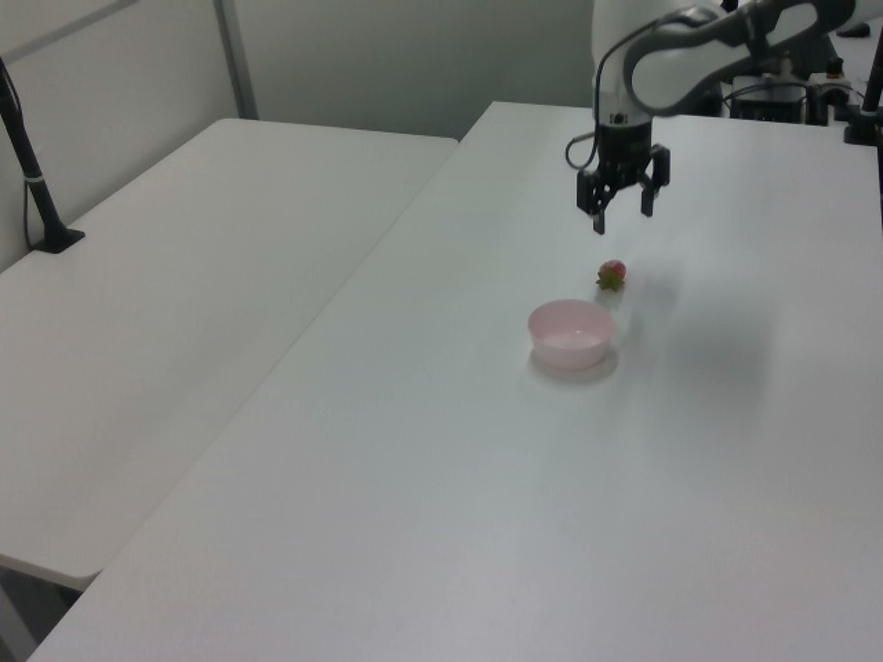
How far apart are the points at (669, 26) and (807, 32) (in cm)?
16.0
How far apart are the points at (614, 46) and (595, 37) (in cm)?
3.3
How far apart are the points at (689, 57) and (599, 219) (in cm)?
32.2
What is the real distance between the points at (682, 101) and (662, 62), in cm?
5.2
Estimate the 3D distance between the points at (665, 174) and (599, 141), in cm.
12.7
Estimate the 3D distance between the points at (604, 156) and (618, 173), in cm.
3.5
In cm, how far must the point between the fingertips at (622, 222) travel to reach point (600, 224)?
4.9
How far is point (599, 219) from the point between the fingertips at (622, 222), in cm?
5.2
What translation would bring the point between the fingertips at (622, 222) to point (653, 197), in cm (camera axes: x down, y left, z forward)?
-3.5, -4.2, -1.5
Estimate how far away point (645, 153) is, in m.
1.166
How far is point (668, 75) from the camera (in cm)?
96.5
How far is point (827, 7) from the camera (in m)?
0.873
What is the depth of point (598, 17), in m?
1.067
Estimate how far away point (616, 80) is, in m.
1.096
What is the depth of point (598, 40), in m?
1.081
